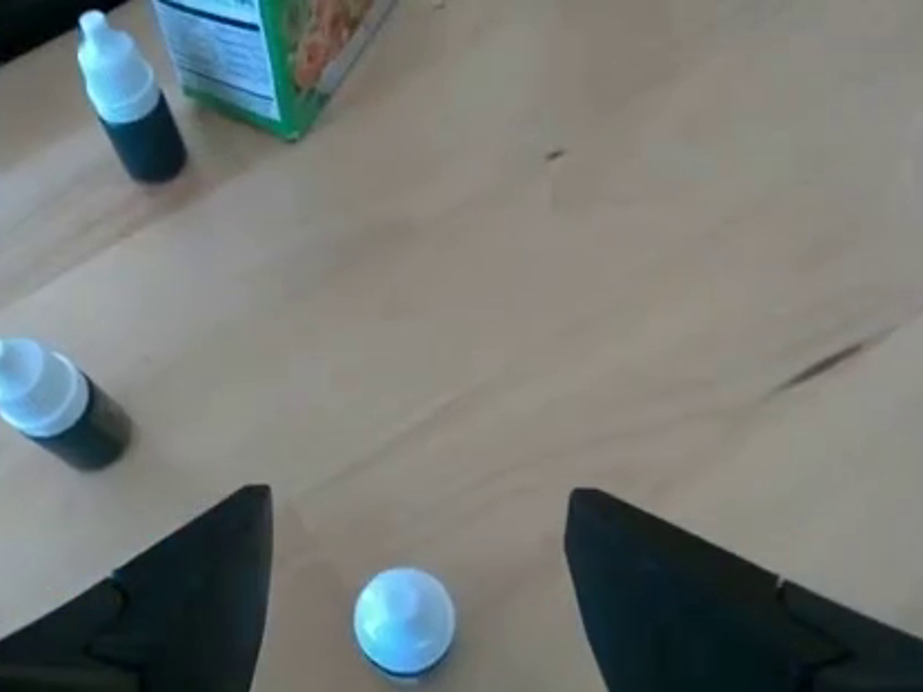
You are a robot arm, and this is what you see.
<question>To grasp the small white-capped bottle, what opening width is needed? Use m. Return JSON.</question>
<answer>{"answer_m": 0.02}</answer>
